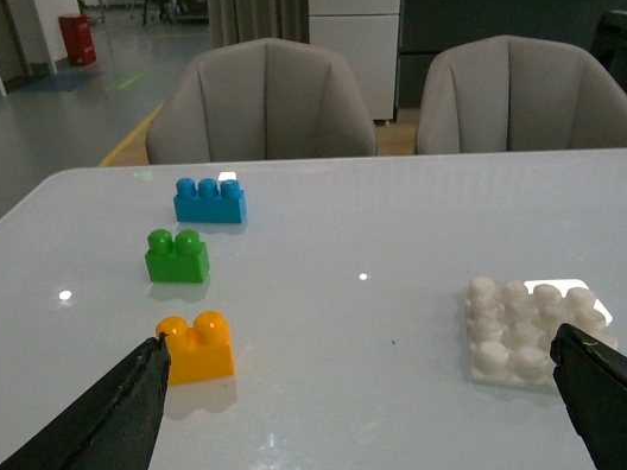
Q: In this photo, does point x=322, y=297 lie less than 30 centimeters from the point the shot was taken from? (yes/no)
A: No.
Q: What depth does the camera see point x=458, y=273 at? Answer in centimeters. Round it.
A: 56 centimeters.
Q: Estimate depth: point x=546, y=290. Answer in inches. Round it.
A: 19 inches.
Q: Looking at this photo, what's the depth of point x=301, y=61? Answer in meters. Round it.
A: 1.03 meters.
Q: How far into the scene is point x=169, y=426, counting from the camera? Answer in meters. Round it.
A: 0.38 meters.
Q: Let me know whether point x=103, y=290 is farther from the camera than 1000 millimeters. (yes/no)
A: No.
